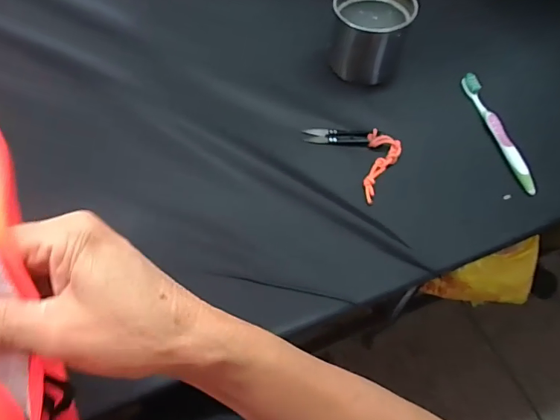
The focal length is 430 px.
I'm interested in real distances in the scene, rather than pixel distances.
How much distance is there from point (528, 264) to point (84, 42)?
978 mm

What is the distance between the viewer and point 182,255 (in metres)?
0.559

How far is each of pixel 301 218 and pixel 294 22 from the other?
39.1cm

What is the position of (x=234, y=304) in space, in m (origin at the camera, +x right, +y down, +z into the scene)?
(-0.057, 0.118, 0.534)

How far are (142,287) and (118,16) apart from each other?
878 millimetres

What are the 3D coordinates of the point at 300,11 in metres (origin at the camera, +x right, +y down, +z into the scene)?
(0.033, -0.332, 0.723)

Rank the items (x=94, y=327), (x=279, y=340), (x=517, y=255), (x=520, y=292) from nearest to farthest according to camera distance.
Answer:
(x=94, y=327) < (x=279, y=340) < (x=517, y=255) < (x=520, y=292)

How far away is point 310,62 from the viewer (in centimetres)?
72.1

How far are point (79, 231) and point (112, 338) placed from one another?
0.052 meters

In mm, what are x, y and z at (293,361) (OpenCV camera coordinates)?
(7, 83, 237)

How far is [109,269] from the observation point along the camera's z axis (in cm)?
20.0

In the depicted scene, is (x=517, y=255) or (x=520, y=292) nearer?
(x=517, y=255)

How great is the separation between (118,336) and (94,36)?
94.3 centimetres

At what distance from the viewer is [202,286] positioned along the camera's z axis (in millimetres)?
546

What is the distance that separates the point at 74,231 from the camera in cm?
20.1

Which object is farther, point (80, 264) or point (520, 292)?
point (520, 292)

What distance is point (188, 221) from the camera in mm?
569

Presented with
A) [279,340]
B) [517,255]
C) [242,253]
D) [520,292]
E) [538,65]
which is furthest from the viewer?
[538,65]

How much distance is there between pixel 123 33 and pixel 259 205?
610 millimetres

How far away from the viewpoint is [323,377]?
0.245 m

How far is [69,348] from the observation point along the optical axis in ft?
0.606

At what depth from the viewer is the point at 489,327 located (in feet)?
4.077

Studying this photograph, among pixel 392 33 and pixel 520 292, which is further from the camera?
pixel 520 292
